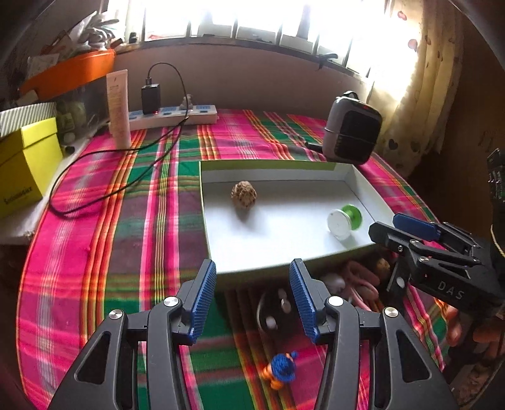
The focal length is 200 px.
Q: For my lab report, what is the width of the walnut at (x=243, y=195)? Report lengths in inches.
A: 1.0 in.
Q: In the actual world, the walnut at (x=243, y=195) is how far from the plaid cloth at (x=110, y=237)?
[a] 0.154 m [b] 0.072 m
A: a
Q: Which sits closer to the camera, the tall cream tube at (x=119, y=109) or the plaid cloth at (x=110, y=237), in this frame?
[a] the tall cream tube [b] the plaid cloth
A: b
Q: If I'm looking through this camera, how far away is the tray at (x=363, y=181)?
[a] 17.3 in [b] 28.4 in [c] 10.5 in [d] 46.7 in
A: c
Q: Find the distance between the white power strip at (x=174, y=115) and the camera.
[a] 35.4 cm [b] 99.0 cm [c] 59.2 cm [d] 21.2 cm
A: a
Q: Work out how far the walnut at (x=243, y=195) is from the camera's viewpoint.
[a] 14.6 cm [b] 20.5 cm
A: b
